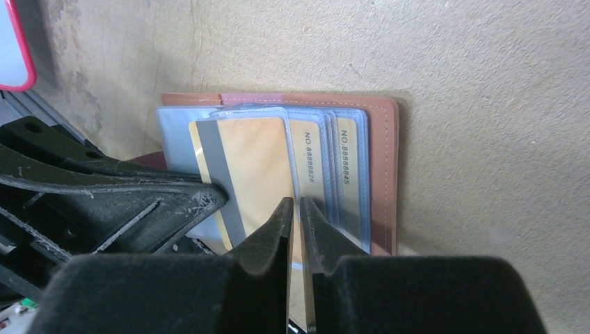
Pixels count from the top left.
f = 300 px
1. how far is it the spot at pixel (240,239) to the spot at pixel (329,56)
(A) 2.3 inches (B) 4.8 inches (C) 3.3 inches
(B) 4.8 inches
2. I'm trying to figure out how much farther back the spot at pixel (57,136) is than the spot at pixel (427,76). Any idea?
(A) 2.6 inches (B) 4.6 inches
(A) 2.6 inches
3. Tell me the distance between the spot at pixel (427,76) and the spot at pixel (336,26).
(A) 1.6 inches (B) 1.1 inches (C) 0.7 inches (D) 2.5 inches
(A) 1.6 inches
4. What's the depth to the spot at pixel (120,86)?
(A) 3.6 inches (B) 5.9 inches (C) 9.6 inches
(C) 9.6 inches
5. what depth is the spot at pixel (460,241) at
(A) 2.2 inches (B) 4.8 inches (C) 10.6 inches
(B) 4.8 inches
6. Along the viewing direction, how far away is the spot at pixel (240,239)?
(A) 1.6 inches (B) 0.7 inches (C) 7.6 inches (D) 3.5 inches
(C) 7.6 inches
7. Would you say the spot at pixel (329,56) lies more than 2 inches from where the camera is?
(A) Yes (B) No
(A) Yes
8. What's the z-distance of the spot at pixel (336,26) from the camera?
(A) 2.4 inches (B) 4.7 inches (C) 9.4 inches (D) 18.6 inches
(B) 4.7 inches
